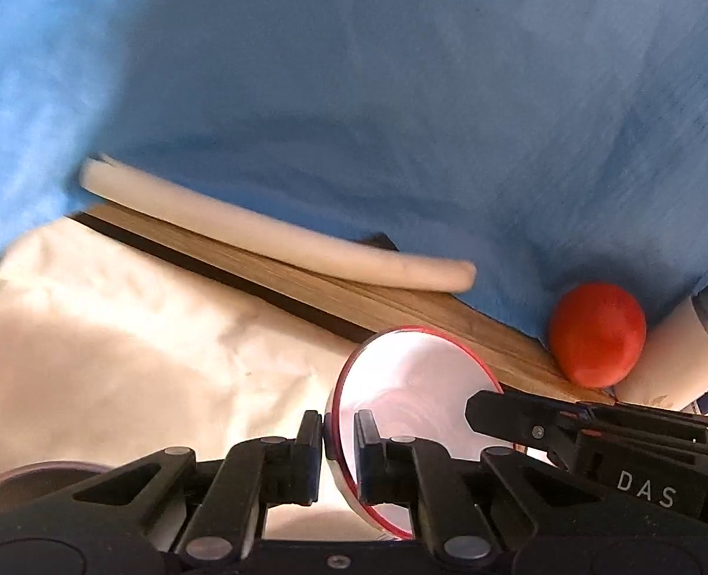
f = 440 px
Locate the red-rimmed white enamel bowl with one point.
(411,416)
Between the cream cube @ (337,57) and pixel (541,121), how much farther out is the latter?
This image doesn't seem to have a cream cube in it.
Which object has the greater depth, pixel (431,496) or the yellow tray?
There isn't a yellow tray in this view.
